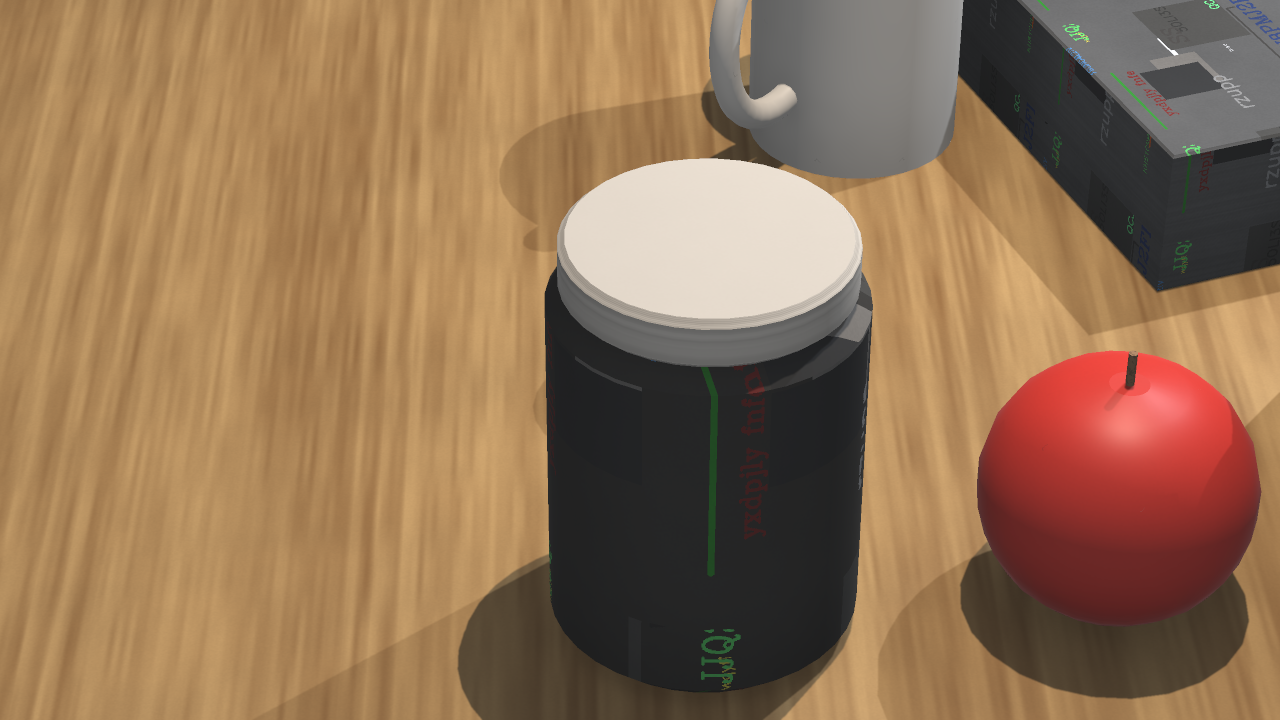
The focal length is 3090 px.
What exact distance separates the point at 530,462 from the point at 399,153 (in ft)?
0.60

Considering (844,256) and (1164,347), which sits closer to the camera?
(844,256)

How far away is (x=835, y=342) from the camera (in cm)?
79.2

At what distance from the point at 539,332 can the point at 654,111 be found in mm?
141

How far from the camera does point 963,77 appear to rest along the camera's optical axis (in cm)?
111.0

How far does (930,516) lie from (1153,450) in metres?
0.10

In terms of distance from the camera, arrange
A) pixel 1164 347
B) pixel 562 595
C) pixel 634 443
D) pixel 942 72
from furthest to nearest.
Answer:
pixel 942 72 → pixel 1164 347 → pixel 562 595 → pixel 634 443

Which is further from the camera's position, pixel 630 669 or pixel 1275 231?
pixel 1275 231

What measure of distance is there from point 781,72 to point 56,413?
0.894ft

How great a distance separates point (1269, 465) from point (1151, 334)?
73 millimetres

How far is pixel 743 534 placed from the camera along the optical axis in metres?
0.81

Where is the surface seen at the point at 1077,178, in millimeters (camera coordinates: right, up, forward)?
(147, 61, 1039)

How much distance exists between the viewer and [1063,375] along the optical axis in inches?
33.38

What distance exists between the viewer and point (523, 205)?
1.04 meters

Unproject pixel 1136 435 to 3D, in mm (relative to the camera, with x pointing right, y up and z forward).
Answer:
(133, -20, 826)

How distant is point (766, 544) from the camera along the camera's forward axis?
81.0 cm

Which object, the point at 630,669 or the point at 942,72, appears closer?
the point at 630,669

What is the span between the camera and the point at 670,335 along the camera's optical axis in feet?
2.54

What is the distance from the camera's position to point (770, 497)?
2.627 ft

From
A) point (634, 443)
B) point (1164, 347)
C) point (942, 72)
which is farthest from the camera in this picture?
point (942, 72)

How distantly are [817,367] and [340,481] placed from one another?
0.631ft

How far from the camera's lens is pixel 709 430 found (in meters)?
0.78

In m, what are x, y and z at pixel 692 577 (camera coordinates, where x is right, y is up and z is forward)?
(0.014, -0.057, 0.813)
